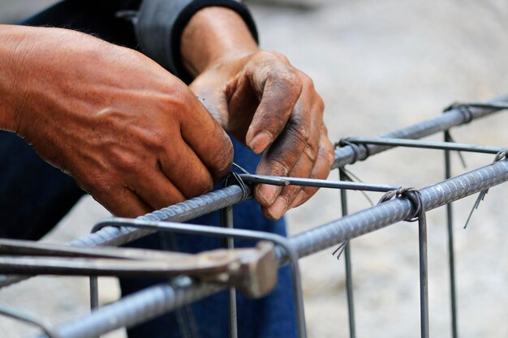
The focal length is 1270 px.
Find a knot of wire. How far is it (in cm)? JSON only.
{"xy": [411, 197], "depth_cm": 91.7}
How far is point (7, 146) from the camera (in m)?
1.363
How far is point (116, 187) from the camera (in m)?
1.034
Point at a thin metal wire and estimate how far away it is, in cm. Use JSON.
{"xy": [315, 183], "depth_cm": 96.4}
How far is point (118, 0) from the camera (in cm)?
143.2
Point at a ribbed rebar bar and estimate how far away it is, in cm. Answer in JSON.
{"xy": [398, 208], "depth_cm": 90.7}
